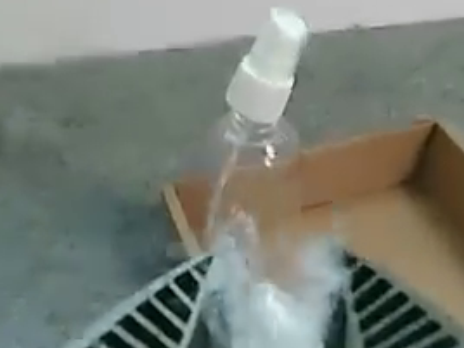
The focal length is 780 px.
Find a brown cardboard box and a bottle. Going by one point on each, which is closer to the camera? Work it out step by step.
Brown cardboard box: pixel (409, 196), depth ≈ 41.7 cm
Bottle: pixel (255, 144), depth ≈ 31.1 cm
Comparison: 31.1 < 41.7
Answer: bottle
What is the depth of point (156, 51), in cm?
51.5
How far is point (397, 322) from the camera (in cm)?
10.7
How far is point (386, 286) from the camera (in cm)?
11.6
